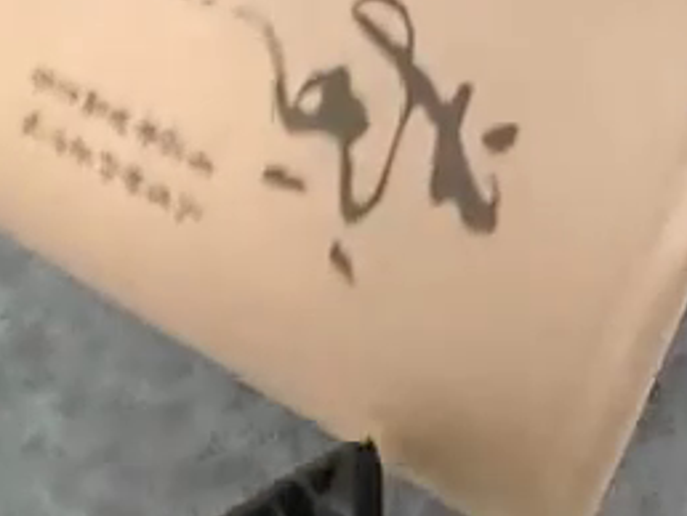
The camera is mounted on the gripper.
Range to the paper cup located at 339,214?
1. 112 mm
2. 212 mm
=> 1
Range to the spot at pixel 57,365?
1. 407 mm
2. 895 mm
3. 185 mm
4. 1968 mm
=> 3
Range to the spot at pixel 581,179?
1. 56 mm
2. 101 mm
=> 2
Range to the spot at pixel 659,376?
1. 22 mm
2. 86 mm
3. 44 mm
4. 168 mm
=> 4
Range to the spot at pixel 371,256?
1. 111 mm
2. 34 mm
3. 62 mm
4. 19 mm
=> 1
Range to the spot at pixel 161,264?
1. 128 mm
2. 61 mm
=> 1
